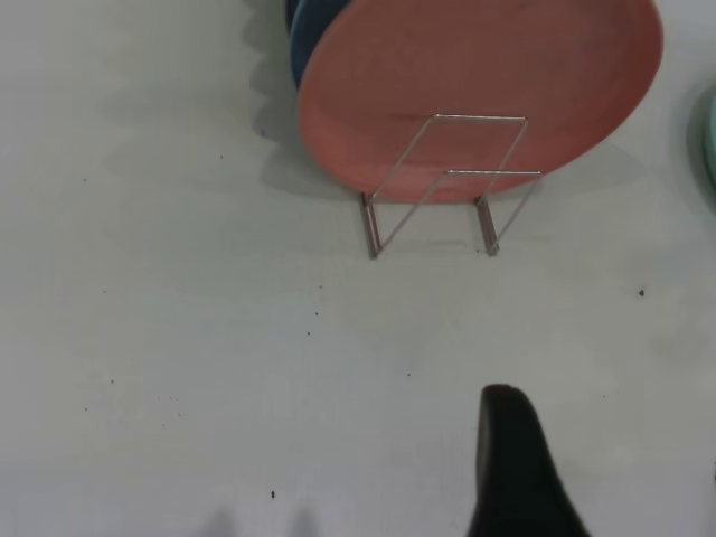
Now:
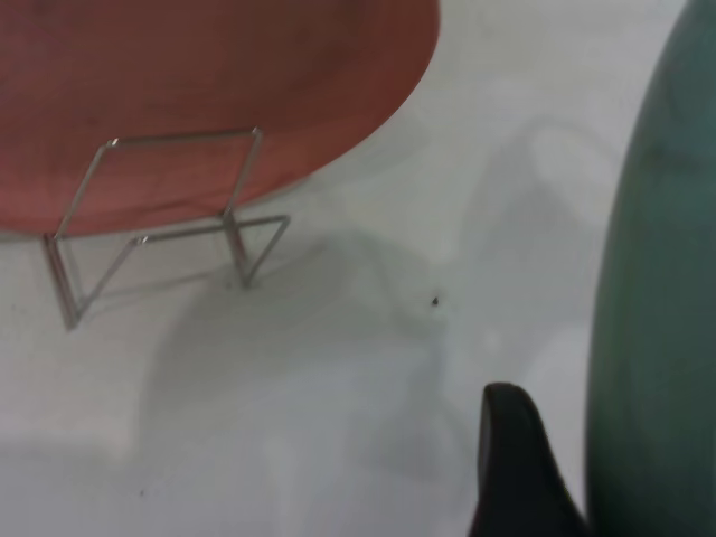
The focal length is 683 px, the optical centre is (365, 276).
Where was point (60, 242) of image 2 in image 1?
[373, 203]
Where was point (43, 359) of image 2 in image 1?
[355, 275]
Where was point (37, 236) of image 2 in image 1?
[357, 199]
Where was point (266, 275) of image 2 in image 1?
[503, 248]
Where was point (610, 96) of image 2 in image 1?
out of view
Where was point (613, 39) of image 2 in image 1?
out of view
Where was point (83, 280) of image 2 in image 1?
[383, 231]
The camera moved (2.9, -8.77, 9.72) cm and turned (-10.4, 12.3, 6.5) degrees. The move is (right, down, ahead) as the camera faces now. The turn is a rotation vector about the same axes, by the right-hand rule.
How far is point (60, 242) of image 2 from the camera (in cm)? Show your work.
In image 1: (373, 203)
Lens distortion: small
With the camera's turn undone = (373, 203) rotated by (10.4, -12.3, -6.5) degrees = (206, 78)
Disparity in y = 78 − 242 = -164 px
Pixels from centre = 78 − 276 = -198 px
Depth = (focal length × move down − pixels from centre × move ahead) / disparity = (683 × (-8.77) − (-198) × 9.72) / (-164) = (-5989.91 − (-1924.56)) / (-164) = -4065.35 / (-164) = 24.8 cm
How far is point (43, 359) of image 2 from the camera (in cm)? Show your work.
In image 1: (355, 275)
Lens distortion: small
With the camera's turn undone = (355, 275) rotated by (10.4, -12.3, -6.5) degrees = (197, 157)
Disparity in y = 157 − 359 = -202 px
Pixels from centre = 157 − 276 = -119 px
Depth = (focal length × move down − pixels from centre × move ahead) / disparity = (683 × (-8.77) − (-119) × 9.72) / (-202) = (-5989.91 − (-1156.68)) / (-202) = -4833.23 / (-202) = 23.9 cm
